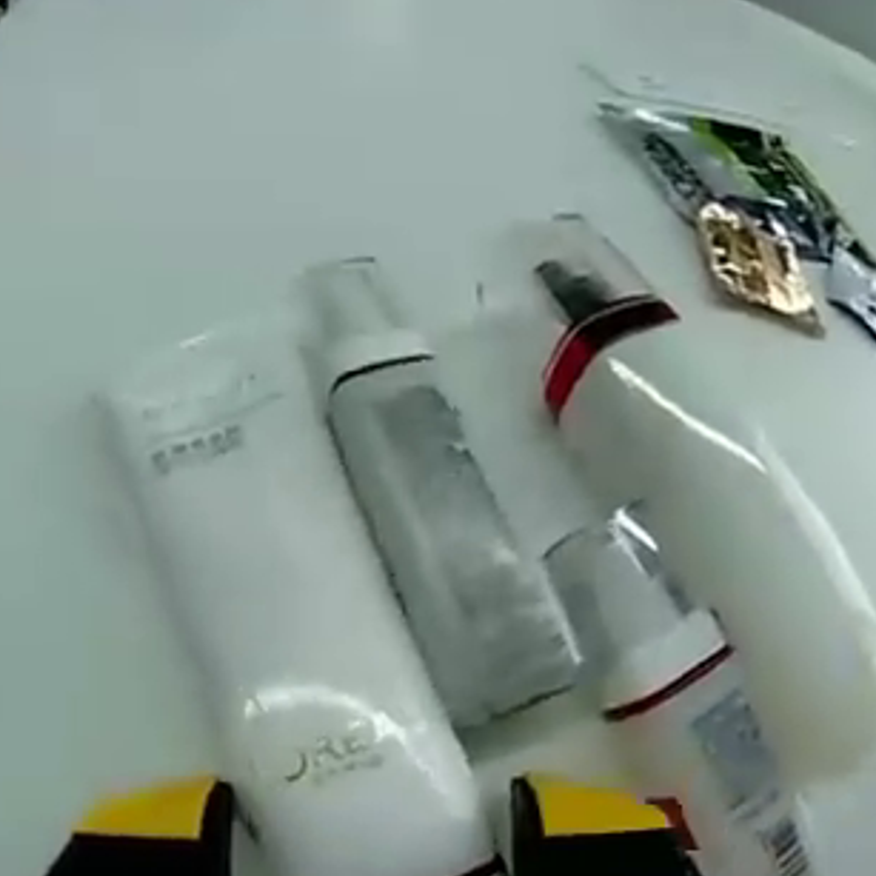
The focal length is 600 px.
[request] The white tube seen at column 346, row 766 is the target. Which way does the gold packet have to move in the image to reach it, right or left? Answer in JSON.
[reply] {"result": "left"}
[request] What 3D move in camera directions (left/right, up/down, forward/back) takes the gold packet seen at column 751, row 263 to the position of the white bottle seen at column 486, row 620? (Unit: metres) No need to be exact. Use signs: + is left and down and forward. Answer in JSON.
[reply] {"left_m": 0.14, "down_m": 0.13, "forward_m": -0.09}
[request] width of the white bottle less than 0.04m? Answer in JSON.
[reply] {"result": true}
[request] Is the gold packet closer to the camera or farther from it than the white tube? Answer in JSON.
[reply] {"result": "farther"}
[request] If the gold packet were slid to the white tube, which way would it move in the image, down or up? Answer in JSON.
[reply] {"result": "down"}
